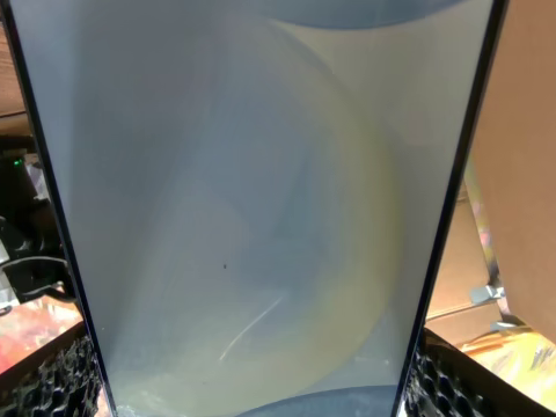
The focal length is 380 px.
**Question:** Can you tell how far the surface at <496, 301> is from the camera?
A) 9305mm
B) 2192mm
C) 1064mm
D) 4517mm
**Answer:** C)

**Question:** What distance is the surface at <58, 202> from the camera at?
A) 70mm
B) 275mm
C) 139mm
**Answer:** A)

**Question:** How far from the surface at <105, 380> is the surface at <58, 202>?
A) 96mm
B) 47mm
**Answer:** B)

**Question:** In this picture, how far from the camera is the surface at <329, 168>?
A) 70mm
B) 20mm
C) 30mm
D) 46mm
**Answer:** A)

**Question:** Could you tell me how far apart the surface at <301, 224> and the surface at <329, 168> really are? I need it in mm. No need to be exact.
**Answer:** 12mm

